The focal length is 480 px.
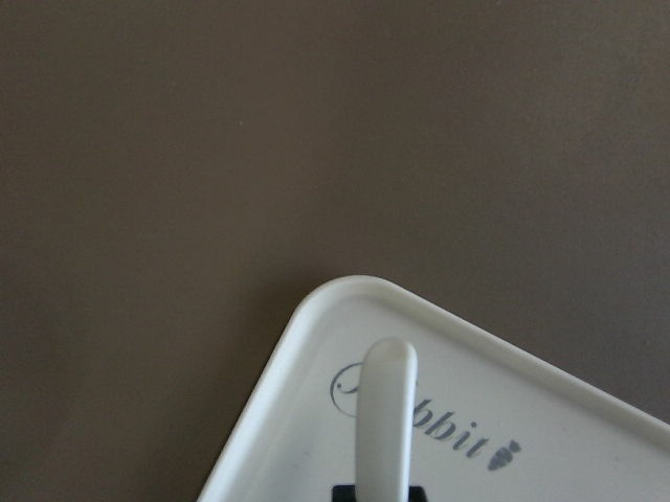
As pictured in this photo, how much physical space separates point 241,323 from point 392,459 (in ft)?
0.376

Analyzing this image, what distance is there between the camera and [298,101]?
249 mm

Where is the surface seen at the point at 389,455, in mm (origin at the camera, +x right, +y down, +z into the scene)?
(16, 61, 144)

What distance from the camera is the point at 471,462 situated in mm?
216

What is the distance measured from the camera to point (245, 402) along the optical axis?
0.756ft

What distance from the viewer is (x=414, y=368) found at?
15.9 cm

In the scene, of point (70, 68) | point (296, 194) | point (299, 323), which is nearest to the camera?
point (299, 323)

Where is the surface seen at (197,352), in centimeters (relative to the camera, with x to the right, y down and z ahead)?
(-6.8, 5.1, 23.6)

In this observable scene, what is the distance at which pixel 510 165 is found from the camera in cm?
23.4

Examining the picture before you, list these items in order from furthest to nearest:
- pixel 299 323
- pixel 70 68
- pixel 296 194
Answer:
pixel 70 68 → pixel 296 194 → pixel 299 323

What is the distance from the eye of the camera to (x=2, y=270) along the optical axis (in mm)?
251

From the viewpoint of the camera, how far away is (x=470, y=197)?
0.768 ft

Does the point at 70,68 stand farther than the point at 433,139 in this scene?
Yes

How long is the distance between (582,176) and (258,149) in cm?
15.9

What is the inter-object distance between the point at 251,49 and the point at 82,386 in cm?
19.2

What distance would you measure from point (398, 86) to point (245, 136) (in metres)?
0.082

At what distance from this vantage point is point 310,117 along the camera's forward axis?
0.247 meters

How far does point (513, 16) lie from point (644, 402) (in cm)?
19.4

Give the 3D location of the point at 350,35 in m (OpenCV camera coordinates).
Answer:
(0.007, -0.111, 0.251)

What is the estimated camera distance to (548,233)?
22.8 centimetres

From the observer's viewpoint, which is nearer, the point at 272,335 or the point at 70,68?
the point at 272,335

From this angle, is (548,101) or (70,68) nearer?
(548,101)

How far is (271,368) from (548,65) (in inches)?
7.82
